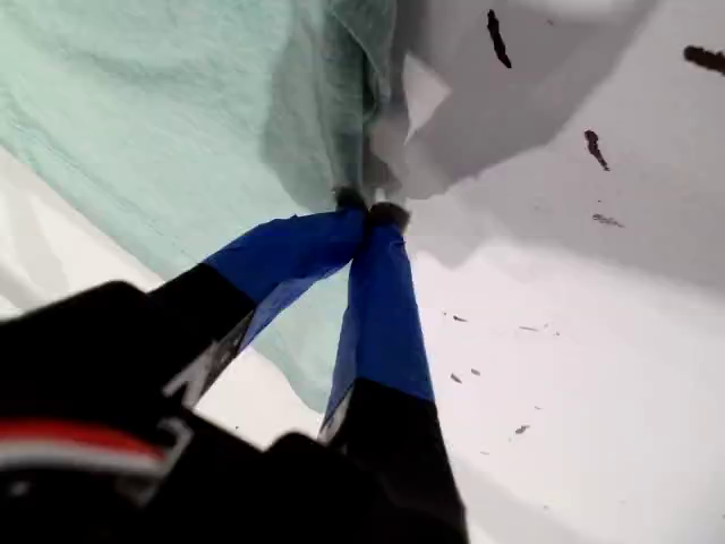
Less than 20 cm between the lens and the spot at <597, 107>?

yep

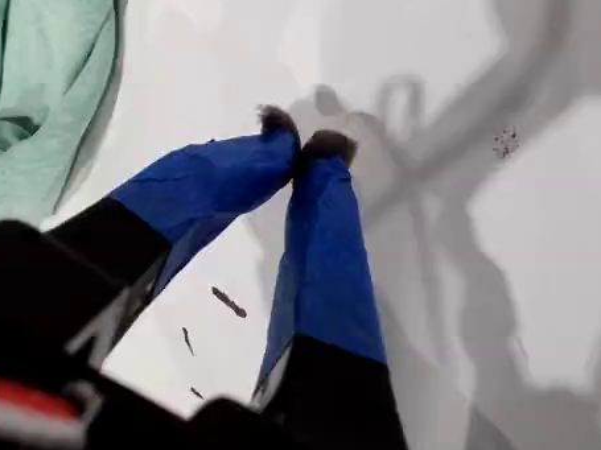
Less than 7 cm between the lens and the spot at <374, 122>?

nope

